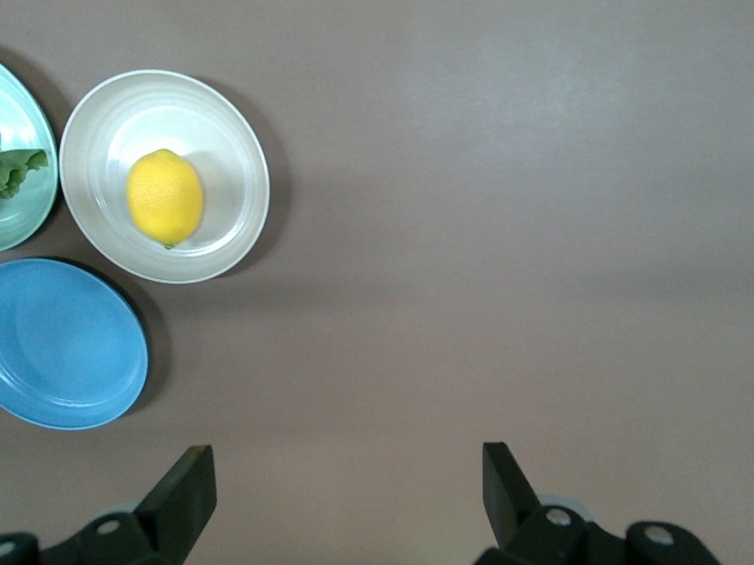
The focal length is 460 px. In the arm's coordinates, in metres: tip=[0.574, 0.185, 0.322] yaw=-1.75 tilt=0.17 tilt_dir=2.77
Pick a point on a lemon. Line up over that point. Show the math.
Lemon: at (163, 187)
Where the gripper would land: (375, 256)
Gap right in the image ≈ -0.182 m
Gap up in the image ≈ 0.077 m
Image right, in the arm's axes = (cos(yaw), sin(yaw)) = (cos(-1.75), sin(-1.75)) = (-0.178, -0.984)
Image up, in the arm's axes = (-sin(yaw), cos(yaw)) = (0.984, -0.178)
Move = gap right × image right + gap up × image up = -0.182 × (-0.178, -0.984) + 0.077 × (0.984, -0.178) = (0.108, 0.165) m
Target = tip + move = (0.574, 0.185) + (0.108, 0.165) = (0.682, 0.350) m
Distance to move = √(0.108² + 0.165²) = 0.197 m
Already lined up (within 0.02 m)? 0.197 ≥ 0.02, so no
